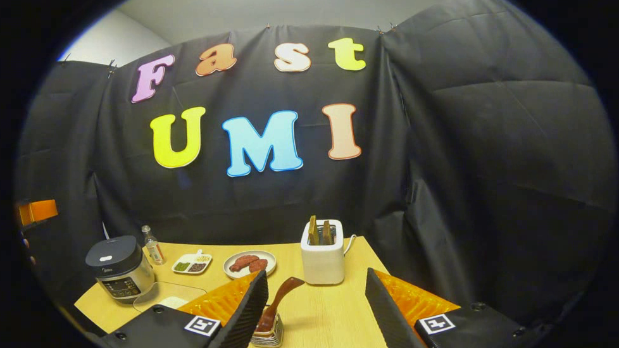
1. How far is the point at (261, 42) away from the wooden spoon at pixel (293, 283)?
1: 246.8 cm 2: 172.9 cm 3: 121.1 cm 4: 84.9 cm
3
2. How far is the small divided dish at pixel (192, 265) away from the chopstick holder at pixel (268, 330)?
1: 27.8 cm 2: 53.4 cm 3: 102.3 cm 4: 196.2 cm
2
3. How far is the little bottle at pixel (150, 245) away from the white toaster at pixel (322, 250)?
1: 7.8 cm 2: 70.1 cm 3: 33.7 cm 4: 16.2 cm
2
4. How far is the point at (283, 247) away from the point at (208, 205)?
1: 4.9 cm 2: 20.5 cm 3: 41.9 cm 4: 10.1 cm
3
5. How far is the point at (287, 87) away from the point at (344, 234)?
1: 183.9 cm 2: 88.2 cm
2
